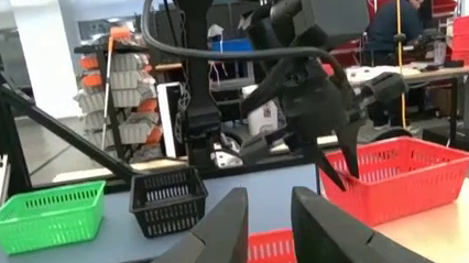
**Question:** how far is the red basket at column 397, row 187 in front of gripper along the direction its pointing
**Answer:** Depth-wise, along the approach, the red basket at column 397, row 187 lies in front of the fingers by 242 millimeters.

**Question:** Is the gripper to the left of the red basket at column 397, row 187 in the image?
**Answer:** yes

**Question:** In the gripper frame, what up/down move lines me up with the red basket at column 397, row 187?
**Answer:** The up/down move of the end effector in its own frame that lines it up with the red basket at column 397, row 187 is 126 millimeters down.

